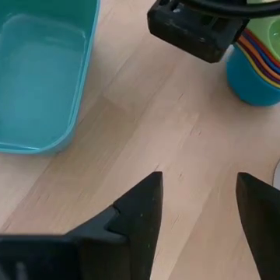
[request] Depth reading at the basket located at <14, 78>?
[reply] roughly 24.2 cm
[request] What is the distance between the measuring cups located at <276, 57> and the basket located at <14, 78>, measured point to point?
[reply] roughly 23.7 cm
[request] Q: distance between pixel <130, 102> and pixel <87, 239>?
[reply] roughly 22.4 cm
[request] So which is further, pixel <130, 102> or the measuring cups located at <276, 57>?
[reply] pixel <130, 102>
